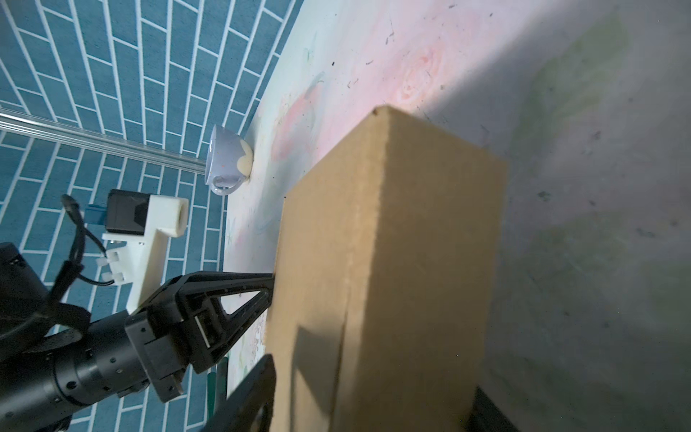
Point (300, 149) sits 13.0 inches from the camera.
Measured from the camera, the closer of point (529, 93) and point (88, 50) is point (529, 93).
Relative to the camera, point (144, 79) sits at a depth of 20.2 inches.
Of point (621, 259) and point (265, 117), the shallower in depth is point (621, 259).
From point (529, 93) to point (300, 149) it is 10.5 inches.
